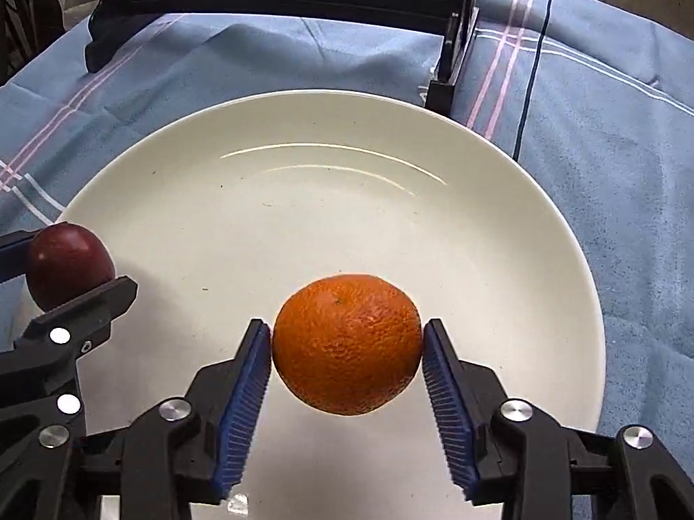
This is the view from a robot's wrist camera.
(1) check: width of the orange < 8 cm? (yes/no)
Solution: yes
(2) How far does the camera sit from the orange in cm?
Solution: 10.5 cm
